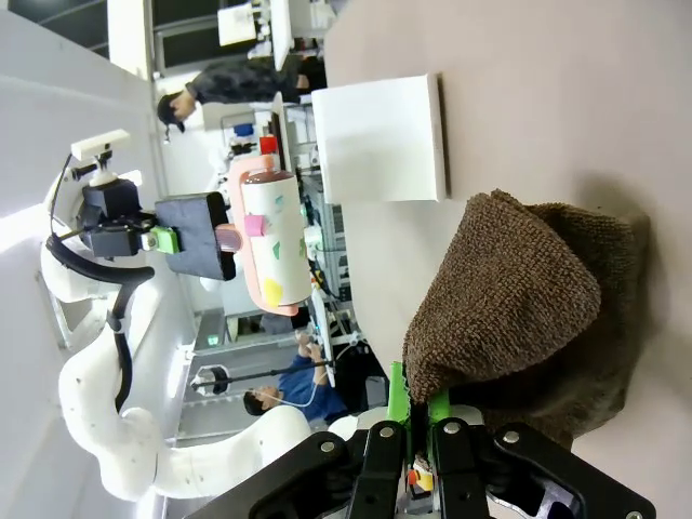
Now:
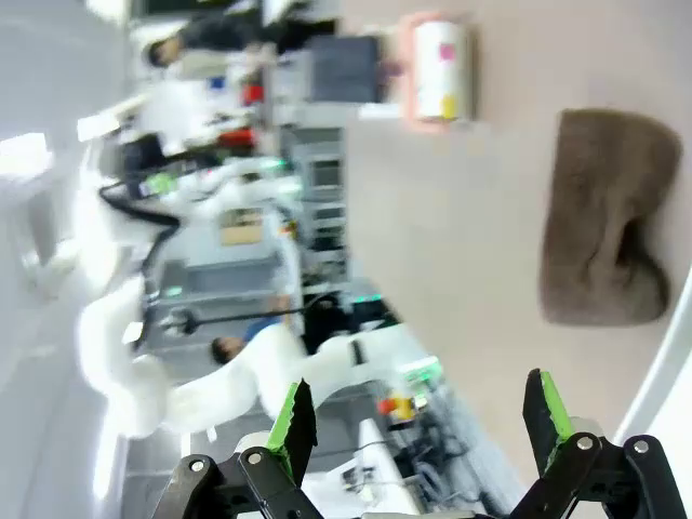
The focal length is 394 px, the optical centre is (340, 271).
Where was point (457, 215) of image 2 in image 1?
hidden
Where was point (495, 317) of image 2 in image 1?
hidden
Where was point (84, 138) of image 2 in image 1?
hidden
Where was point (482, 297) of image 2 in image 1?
hidden
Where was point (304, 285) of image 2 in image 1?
[332, 336]
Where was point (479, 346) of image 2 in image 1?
hidden
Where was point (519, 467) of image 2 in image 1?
out of view
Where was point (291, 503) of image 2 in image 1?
on the gripper
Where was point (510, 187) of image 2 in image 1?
hidden
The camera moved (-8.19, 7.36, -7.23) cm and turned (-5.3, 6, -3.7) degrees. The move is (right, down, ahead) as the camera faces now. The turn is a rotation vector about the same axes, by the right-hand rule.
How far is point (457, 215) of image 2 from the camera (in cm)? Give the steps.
Match in image 1: hidden, so can't triangulate
Estimated depth ≈ 45.2 cm
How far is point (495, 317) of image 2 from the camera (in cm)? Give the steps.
Match in image 1: hidden, so can't triangulate
Estimated depth ≈ 40.6 cm
